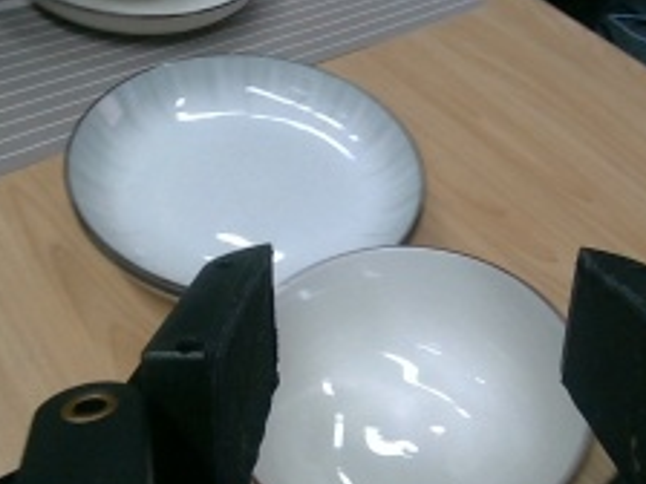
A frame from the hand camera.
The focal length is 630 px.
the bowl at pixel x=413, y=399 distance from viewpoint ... 9.0 in
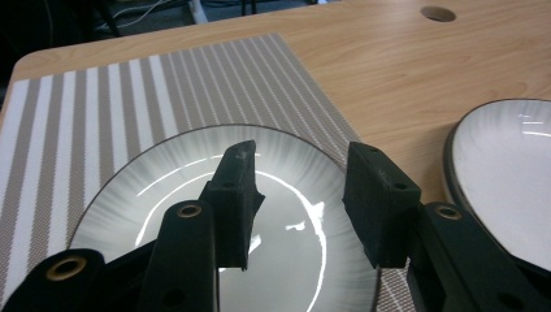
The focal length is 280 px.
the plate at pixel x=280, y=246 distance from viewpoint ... 7.4 in
